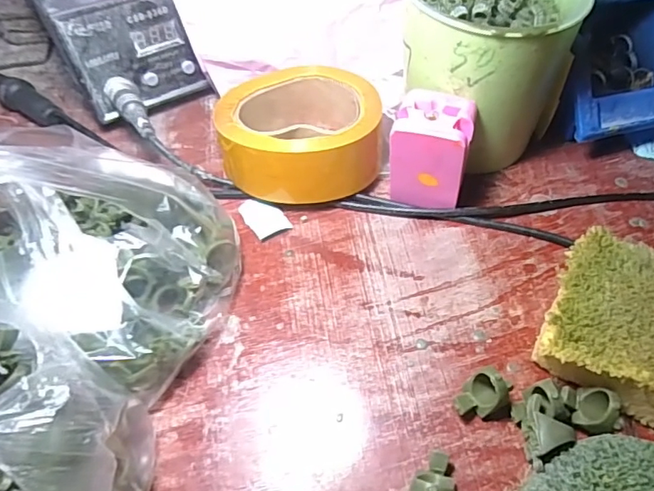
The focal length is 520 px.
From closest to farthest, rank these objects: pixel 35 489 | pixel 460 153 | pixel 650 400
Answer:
pixel 35 489, pixel 650 400, pixel 460 153

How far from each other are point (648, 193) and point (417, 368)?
218 millimetres

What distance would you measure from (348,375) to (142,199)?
14.3cm

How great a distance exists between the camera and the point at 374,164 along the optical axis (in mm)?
359

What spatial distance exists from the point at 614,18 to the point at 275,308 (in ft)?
1.193

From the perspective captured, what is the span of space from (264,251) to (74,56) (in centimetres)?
17.7

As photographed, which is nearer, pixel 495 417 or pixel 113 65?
pixel 495 417

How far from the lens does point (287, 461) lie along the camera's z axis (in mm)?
264

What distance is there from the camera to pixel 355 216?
13.92 inches

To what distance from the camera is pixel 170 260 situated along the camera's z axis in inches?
11.92

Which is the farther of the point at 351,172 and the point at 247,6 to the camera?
the point at 247,6

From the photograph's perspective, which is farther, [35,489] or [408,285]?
[408,285]

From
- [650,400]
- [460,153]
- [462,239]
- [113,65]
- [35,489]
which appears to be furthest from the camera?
[113,65]

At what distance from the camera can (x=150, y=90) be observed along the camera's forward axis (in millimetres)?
402

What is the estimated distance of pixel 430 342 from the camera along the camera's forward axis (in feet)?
0.970

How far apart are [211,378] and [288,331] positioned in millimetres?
47

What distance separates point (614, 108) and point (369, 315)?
0.229m

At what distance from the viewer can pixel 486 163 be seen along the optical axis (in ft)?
1.165

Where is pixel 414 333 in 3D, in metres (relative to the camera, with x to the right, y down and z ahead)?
(0.052, 0.051, 0.300)

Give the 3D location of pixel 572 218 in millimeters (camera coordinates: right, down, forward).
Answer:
(170, -19, 340)

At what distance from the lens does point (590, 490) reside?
223mm

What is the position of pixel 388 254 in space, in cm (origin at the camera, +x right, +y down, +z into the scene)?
(4.1, 0.5, 33.4)

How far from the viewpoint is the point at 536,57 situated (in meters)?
0.285
